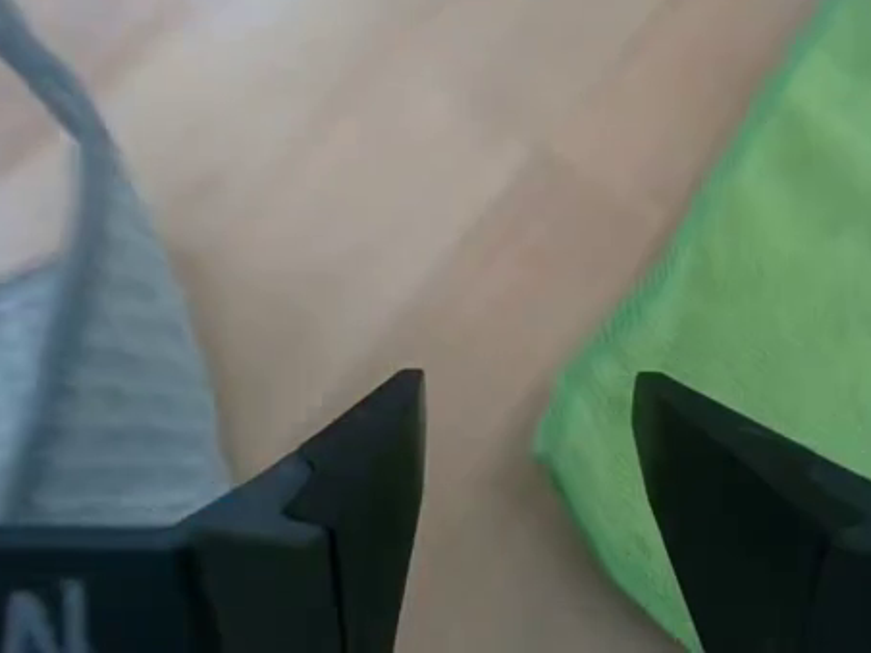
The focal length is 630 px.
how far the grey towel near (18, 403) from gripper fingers 10.2 centimetres
